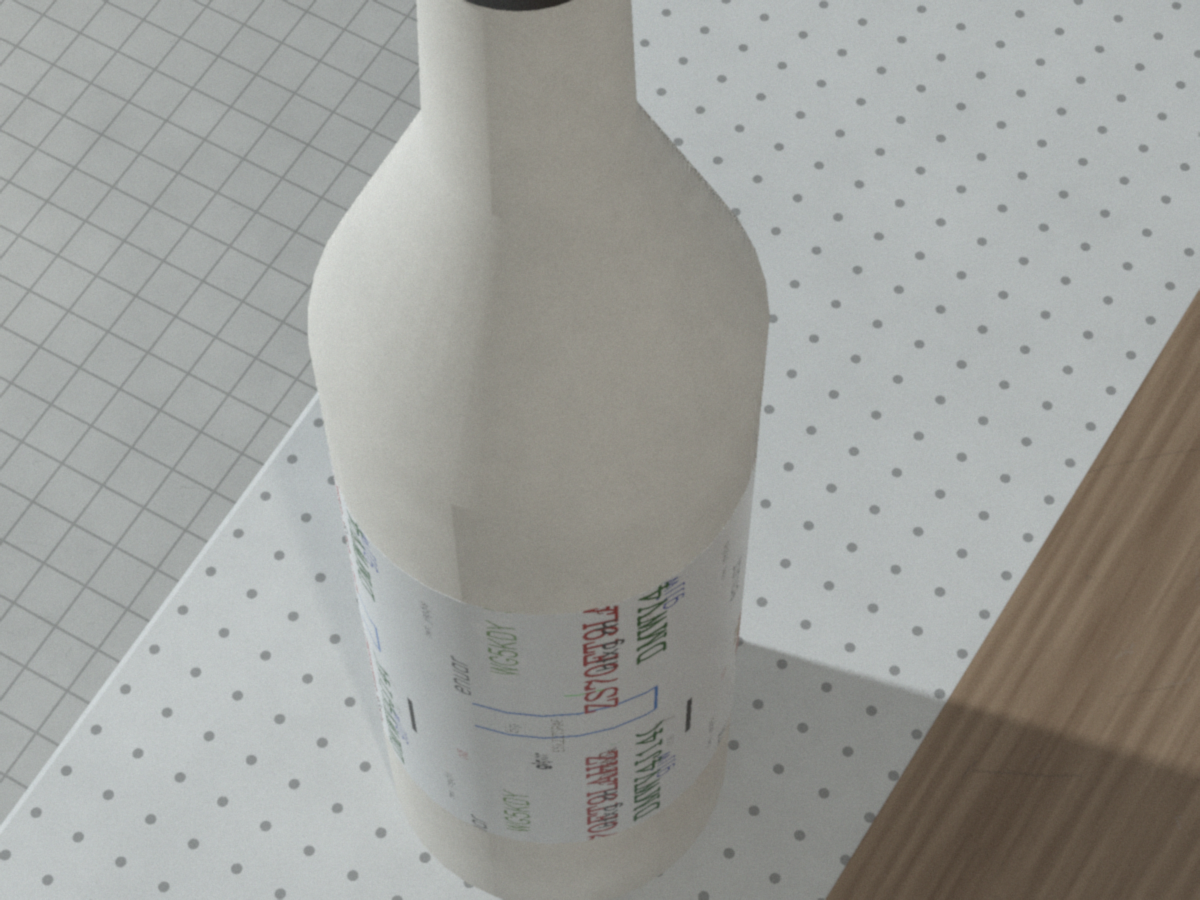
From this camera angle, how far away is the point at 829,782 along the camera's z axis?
0.59 metres

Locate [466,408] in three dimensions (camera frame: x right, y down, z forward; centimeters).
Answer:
(-2.0, -0.6, 40.7)

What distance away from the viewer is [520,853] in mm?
553

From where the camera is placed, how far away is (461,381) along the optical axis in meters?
0.40

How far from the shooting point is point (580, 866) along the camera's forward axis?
0.56 m

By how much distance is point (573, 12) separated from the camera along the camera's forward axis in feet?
1.14

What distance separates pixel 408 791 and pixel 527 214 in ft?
0.70

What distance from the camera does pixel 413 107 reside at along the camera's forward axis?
5.384 feet

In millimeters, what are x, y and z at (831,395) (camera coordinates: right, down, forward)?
(56, -13, 643)

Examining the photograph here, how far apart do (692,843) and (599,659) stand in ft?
0.43

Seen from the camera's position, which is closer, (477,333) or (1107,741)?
(477,333)

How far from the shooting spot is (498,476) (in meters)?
0.41

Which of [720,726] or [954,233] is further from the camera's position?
[954,233]

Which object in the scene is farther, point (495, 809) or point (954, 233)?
point (954, 233)

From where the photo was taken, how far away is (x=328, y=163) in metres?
1.62

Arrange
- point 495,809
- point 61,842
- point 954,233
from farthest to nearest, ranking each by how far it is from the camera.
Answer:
point 954,233
point 61,842
point 495,809

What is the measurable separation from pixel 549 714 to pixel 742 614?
135 mm

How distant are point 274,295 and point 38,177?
17.1 cm

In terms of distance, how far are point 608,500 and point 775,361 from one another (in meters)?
0.23

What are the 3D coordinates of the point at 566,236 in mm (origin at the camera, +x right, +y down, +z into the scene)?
(-5, -31, 387)

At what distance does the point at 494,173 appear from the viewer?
37.6 centimetres

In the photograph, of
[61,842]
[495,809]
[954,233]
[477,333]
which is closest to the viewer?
[477,333]

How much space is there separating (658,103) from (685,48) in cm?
1.9
